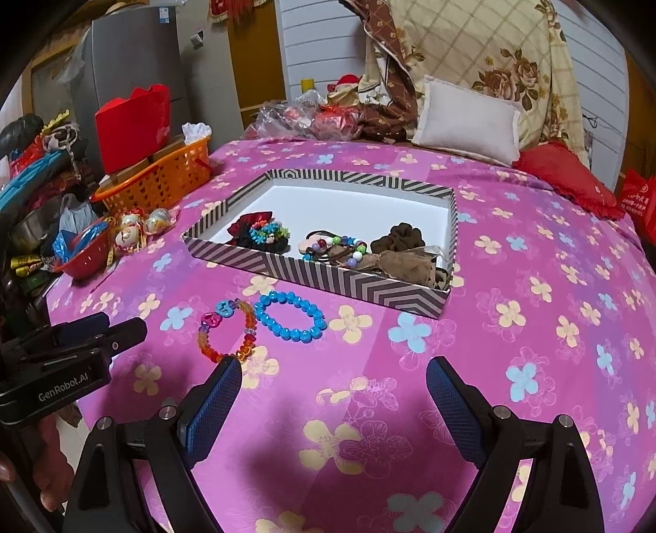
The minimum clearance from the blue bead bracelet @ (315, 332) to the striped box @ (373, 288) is 0.6 inches.
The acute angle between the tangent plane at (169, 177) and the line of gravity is 8 degrees.
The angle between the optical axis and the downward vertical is 49 degrees.
